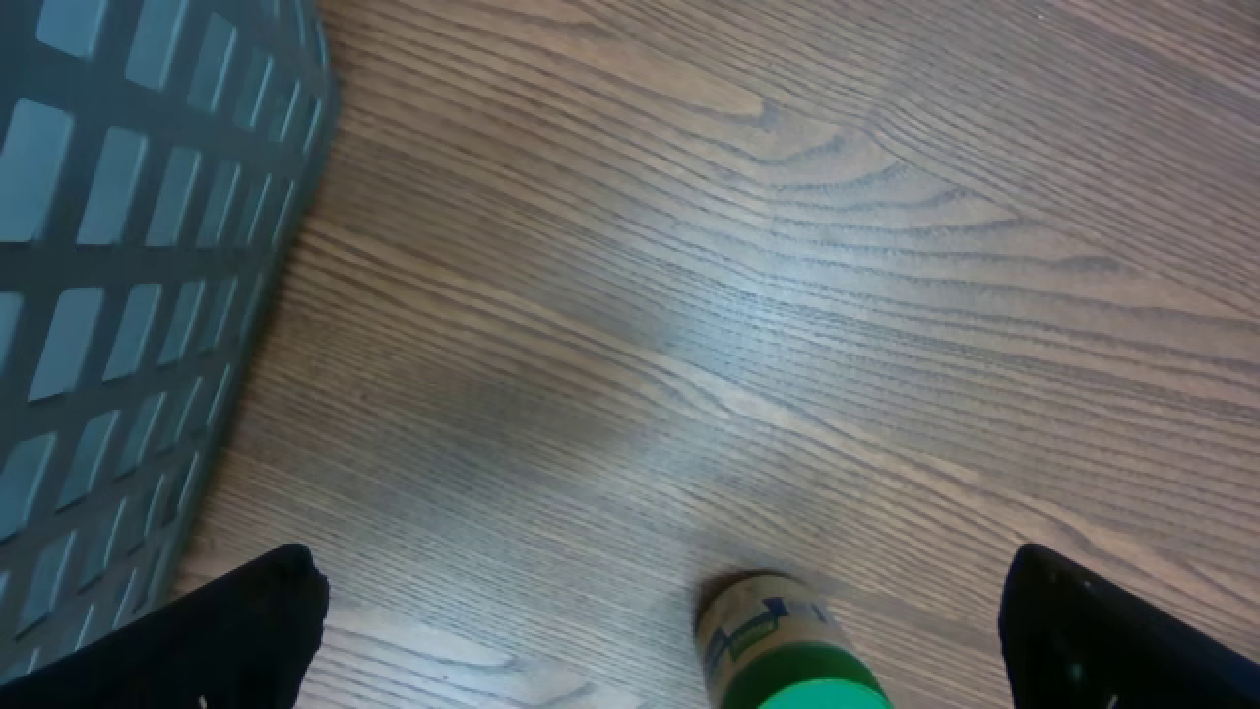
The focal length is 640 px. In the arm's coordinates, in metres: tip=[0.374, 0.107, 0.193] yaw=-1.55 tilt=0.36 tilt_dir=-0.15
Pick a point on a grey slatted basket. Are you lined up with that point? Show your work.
Grey slatted basket: at (168, 95)
Going straight down, the gripper lands at: (602, 387)
Offset right in the picture ≈ -0.104 m
Offset up in the picture ≈ 0.088 m
Picture right, in the arm's axes = (cos(yaw), sin(yaw)) = (cos(-1.55), sin(-1.55)) = (0.021, -1.000)
Picture up, in the arm's axes = (-sin(yaw), cos(yaw)) = (1.000, 0.021)
Move = offset right × picture right + offset up × picture up = -0.104 × (0.021, -1.000) + 0.088 × (1.000, 0.021) = (0.086, 0.106) m
New position = tip + move = (0.374, 0.107) + (0.086, 0.106) = (0.460, 0.213) m
Distance to move = √(0.086² + 0.106²) = 0.136 m
Lined up (within 0.02 m)? 0.136 ≥ 0.02, so no
